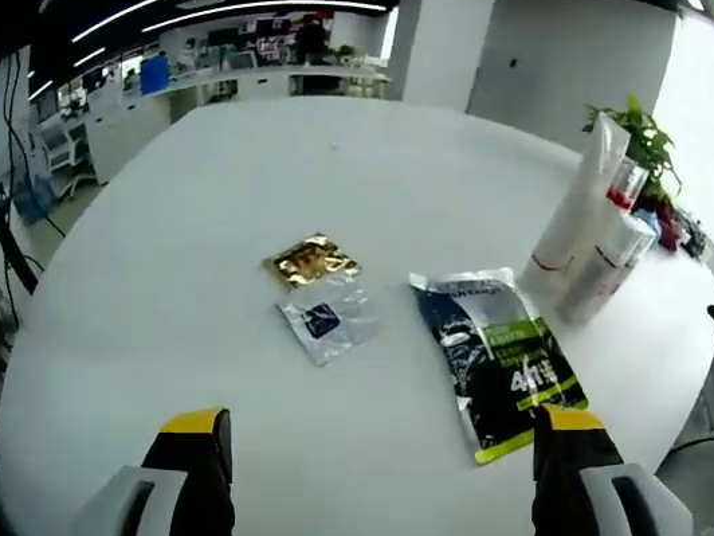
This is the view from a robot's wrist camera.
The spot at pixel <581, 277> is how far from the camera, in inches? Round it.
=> 8 in
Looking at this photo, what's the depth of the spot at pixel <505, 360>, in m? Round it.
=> 0.19 m
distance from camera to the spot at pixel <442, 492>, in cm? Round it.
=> 12 cm
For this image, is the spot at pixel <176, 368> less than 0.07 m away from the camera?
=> no
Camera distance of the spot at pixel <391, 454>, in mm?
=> 139 mm
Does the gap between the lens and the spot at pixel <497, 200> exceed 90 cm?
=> no
